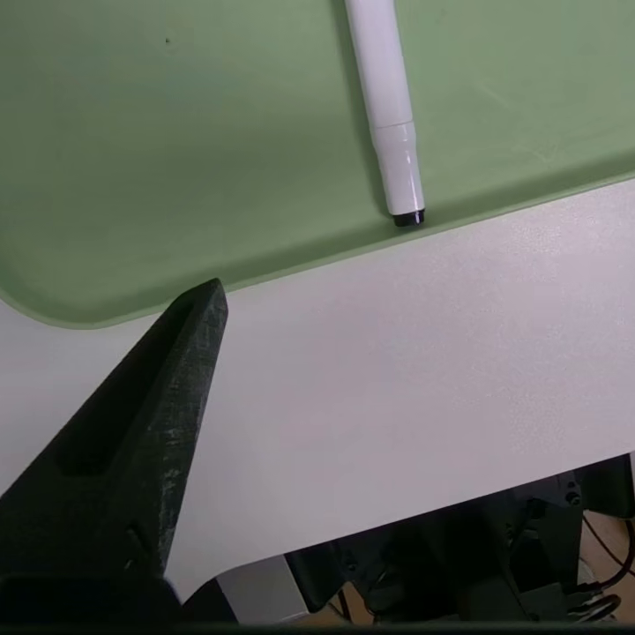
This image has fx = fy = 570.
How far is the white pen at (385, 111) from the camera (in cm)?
19.0
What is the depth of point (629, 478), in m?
0.403
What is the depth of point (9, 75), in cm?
18.6
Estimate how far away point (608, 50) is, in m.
0.208
